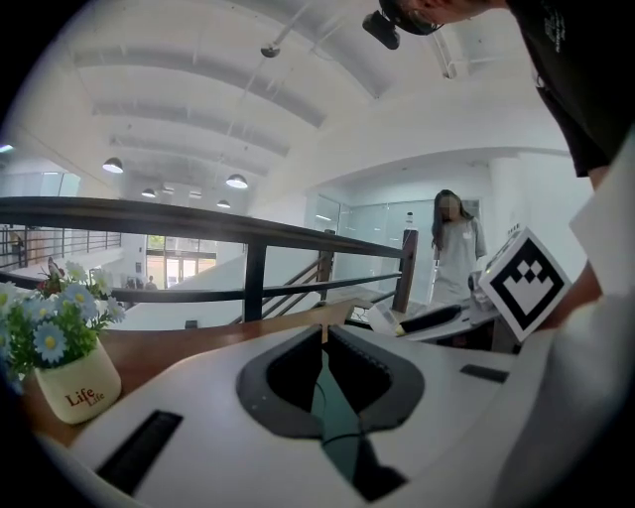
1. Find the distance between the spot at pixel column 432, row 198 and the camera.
Roughly 2.93 meters from the viewpoint.
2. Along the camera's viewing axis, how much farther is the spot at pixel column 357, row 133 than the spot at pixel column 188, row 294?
Something like 1.78 meters.
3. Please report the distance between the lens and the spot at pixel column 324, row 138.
It's about 2.75 meters away.
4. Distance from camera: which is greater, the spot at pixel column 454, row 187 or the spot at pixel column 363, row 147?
The spot at pixel column 454, row 187 lies farther out.
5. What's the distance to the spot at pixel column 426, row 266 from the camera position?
It's roughly 3.08 meters from the lens.
